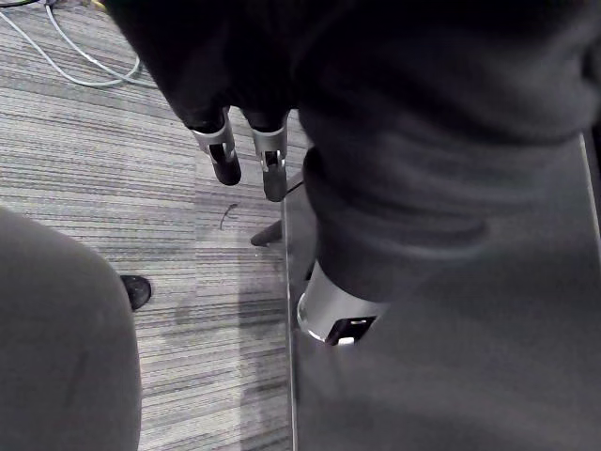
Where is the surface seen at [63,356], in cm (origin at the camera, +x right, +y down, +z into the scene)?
(-11.3, 5.5, 13.0)

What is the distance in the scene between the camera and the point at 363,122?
55mm

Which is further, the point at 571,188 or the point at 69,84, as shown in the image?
the point at 69,84

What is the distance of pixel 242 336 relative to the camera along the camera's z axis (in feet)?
2.040

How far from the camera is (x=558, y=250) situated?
13.6 centimetres

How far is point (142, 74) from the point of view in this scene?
602 mm

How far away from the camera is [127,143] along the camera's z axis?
0.569 metres

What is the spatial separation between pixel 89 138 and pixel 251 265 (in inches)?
15.67

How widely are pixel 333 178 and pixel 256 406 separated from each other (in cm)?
68.4

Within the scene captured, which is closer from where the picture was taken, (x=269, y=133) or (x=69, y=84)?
(x=269, y=133)

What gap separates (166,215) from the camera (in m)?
0.581

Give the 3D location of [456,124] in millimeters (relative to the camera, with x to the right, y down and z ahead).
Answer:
(26, -19, 49)

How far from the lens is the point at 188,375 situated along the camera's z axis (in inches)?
22.12

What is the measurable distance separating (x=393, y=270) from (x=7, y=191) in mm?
673

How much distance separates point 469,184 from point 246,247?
61.8 centimetres

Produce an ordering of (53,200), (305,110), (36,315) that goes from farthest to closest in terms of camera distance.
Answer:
1. (53,200)
2. (36,315)
3. (305,110)

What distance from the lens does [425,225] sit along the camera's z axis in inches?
2.55

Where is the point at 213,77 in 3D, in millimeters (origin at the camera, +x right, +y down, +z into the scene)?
(-26, -44, 79)

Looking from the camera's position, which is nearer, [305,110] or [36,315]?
[305,110]

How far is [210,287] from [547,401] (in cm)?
56.7

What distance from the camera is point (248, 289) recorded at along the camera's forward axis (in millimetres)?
640

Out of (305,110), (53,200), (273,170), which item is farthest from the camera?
(53,200)

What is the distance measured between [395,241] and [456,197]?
1.6 cm
